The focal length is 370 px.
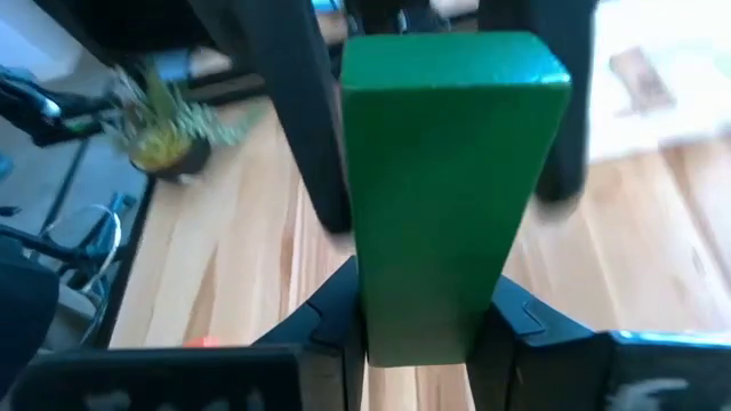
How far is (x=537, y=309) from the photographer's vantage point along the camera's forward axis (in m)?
0.071

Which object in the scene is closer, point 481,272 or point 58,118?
point 481,272

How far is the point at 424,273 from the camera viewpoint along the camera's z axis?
0.068 m

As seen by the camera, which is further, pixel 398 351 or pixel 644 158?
pixel 644 158

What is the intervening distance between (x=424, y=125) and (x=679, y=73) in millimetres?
517

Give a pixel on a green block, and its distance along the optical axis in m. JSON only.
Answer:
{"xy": [399, 171], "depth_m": 0.053}

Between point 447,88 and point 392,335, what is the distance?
0.193 ft

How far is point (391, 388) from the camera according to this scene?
1.109ft

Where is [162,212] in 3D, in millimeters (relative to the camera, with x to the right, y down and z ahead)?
(-292, 9, 516)

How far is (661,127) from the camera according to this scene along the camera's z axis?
1.280 ft

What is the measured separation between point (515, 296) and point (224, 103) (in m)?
0.602

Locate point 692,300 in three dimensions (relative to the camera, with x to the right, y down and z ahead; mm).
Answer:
(273, 80, 312)

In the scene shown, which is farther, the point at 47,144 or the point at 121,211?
the point at 121,211

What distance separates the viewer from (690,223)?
34.2cm

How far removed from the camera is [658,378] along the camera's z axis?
0.036 m

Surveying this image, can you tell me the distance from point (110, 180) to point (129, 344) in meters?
2.033

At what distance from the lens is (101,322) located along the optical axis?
45.5 centimetres

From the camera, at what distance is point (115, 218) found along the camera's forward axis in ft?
5.985
